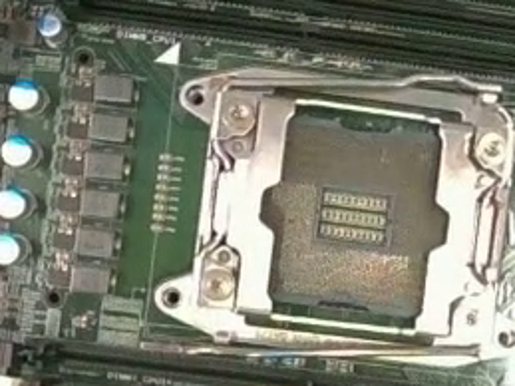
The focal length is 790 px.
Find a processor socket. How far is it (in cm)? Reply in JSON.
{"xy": [358, 195], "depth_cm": 21.8}
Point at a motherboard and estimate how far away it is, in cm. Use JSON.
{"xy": [251, 221], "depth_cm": 21.1}
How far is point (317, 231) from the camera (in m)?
0.22
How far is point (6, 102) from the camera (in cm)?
21.7
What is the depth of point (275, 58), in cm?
21.9
